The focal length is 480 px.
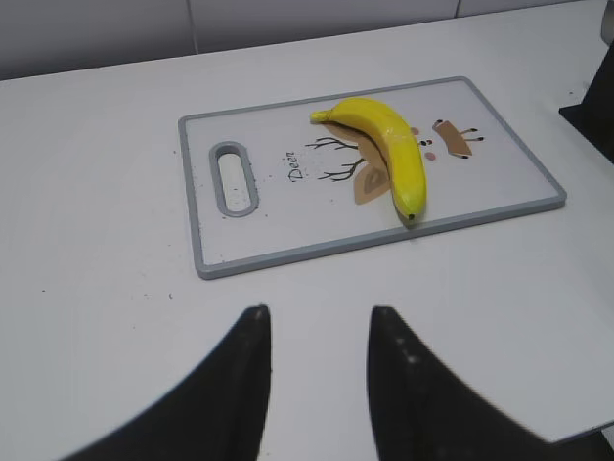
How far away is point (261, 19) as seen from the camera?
64.4 cm

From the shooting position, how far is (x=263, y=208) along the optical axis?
450 millimetres

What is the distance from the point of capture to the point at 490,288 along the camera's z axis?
0.40 m

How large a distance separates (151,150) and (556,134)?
44.1 cm

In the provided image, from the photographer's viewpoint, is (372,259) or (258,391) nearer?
(258,391)

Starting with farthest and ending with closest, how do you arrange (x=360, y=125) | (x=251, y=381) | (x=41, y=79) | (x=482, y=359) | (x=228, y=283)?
(x=41, y=79) > (x=360, y=125) > (x=228, y=283) > (x=482, y=359) > (x=251, y=381)

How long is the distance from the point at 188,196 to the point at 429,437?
41.9 centimetres

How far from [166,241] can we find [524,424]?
0.32 m

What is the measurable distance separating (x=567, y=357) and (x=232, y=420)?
365 mm

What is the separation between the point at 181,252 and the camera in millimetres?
423

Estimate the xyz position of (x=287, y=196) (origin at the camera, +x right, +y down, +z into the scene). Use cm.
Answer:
(-1.8, -3.3, 46.0)

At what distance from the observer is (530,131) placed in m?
0.53

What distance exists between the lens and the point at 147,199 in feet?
1.52

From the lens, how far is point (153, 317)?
38.3 centimetres

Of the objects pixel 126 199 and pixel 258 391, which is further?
pixel 126 199

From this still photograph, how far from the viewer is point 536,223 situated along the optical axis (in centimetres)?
44.9

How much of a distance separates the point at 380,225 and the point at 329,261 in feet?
0.20

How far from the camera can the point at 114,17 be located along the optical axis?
59.9 centimetres

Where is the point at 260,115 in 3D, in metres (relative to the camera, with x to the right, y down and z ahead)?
(-0.052, -0.129, 0.538)

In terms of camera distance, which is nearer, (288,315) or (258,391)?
(258,391)

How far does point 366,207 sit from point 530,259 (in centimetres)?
15.0

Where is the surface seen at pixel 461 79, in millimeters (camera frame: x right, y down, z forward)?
(190, -184, 583)

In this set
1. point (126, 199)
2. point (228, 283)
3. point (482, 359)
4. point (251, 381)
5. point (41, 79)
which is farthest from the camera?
point (41, 79)
